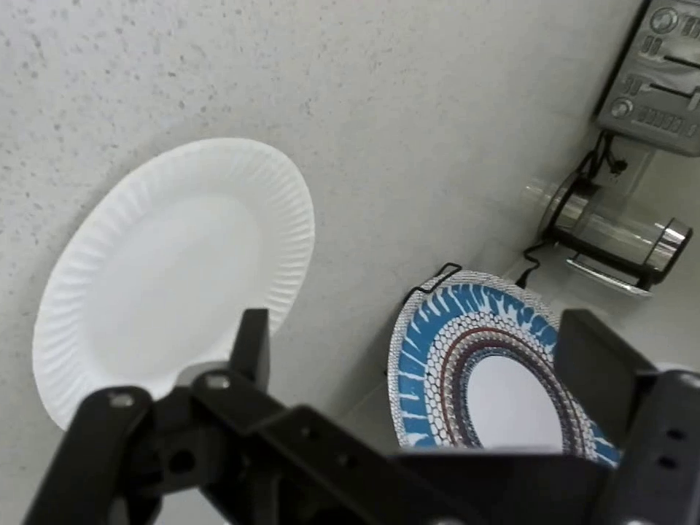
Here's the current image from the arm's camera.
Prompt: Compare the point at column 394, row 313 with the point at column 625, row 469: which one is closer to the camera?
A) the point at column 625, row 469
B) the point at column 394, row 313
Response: A

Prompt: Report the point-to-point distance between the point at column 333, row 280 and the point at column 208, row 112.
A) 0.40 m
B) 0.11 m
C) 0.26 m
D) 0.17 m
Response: C

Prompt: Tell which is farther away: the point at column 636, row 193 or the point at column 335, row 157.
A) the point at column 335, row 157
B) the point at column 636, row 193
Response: B

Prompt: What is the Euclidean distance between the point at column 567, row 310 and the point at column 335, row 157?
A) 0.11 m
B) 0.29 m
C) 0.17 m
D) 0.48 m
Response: B

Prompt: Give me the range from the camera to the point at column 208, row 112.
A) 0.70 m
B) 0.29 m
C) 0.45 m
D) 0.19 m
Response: B

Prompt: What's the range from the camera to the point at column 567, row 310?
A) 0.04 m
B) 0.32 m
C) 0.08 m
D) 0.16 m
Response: D

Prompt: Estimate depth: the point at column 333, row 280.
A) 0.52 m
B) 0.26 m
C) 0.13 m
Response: A

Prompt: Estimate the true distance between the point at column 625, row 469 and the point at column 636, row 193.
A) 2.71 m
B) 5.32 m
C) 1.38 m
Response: C

